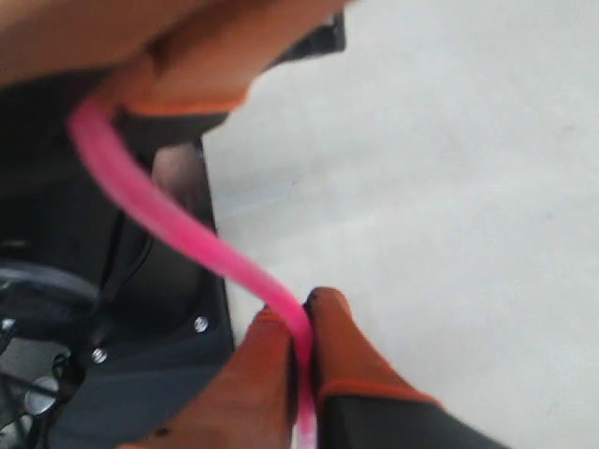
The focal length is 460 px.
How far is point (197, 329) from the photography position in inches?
12.75

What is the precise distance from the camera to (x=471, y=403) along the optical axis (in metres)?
0.288

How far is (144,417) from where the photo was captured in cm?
30.5

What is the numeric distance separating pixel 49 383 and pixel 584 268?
14.73 inches

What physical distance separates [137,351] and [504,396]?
241mm

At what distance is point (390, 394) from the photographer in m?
0.071

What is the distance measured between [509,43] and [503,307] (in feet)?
0.843

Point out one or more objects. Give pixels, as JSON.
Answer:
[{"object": "thin pink stick", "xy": [179, 225]}]

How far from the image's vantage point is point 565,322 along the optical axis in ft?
0.997

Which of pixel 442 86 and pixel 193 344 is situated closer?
pixel 193 344

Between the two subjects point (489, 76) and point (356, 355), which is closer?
point (356, 355)

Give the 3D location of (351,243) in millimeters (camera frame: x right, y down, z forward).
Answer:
(41, 30, 354)

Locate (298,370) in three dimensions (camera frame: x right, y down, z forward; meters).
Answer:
(0.000, 0.036, 0.099)

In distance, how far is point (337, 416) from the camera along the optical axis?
2.57 inches

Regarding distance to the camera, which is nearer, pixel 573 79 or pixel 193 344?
pixel 193 344

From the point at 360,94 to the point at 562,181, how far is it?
0.182 m

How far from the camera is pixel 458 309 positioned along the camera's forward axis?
0.318m

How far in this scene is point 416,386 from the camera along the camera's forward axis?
0.296 meters
